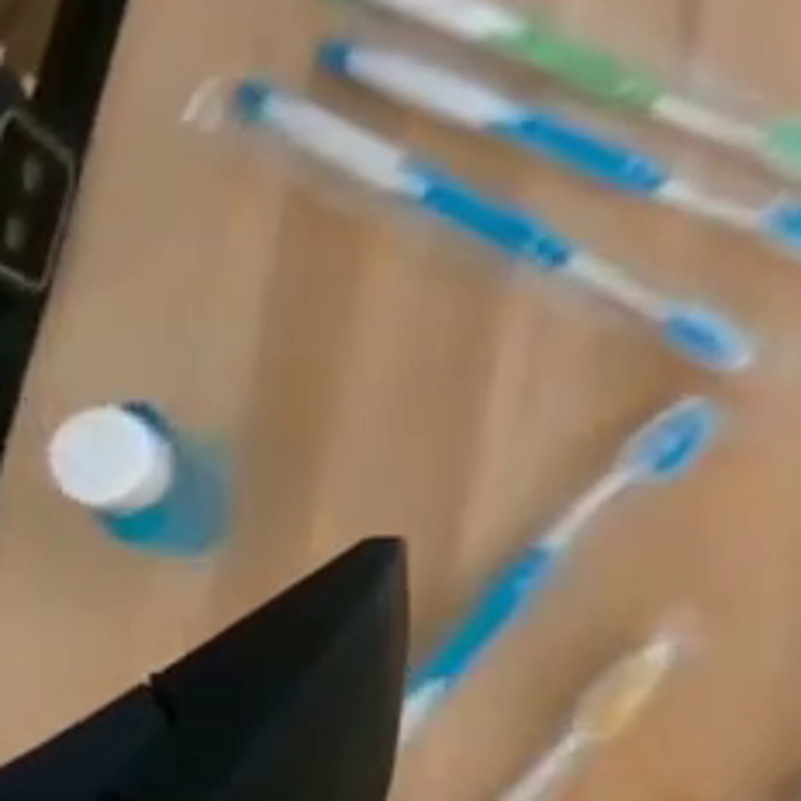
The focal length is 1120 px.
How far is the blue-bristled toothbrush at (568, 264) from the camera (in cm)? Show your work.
Actual span: about 18.1 cm
Endpoints: (237, 93), (752, 360)
Span in pixels = sqrt((752 - 237)^2 + (360 - 93)^2) = 580 px
Distance from the camera = focal length * actual span / span in pixels = 1120 * 18.1 / 580 = 35.0 cm
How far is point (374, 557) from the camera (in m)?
0.101
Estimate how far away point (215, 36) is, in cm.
35.2
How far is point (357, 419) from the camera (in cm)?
33.7
